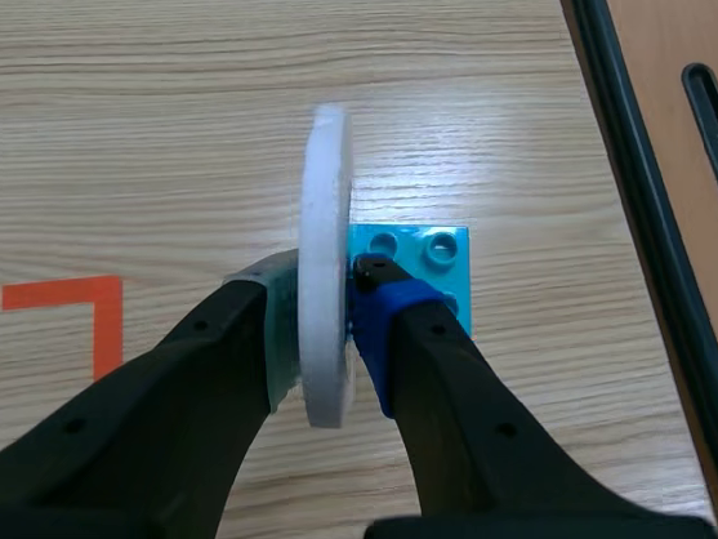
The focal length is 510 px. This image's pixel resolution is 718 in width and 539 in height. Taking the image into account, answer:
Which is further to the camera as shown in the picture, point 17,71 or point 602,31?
point 602,31

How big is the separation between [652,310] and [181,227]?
208 mm

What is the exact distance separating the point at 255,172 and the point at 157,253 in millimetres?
53

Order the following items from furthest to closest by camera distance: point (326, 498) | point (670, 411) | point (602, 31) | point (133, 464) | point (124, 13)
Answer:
point (602, 31) → point (124, 13) → point (670, 411) → point (326, 498) → point (133, 464)

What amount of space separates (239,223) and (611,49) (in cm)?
21.4

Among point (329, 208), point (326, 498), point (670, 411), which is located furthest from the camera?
point (670, 411)

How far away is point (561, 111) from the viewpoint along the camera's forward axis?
24.6 centimetres

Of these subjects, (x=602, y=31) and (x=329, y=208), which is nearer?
(x=329, y=208)

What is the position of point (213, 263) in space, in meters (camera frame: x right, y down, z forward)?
(-0.059, -0.002, 0.207)

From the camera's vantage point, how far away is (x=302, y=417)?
19.4cm

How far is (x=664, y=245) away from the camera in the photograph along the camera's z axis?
0.227 meters

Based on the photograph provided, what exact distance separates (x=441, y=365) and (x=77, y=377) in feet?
0.535

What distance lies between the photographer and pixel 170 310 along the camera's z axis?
0.200 metres

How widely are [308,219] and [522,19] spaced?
228 mm

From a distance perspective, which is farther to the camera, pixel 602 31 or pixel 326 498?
pixel 602 31

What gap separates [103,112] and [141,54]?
0.110ft

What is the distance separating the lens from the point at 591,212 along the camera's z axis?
0.231 m

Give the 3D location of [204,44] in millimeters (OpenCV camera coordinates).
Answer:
(-72, -105, 235)

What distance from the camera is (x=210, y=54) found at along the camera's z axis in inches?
9.19

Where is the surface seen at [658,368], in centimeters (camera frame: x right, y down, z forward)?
(13.0, 4.3, 21.3)

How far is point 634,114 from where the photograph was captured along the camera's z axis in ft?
0.810

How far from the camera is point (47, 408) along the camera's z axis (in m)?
0.186

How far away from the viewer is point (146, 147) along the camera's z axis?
0.217 metres
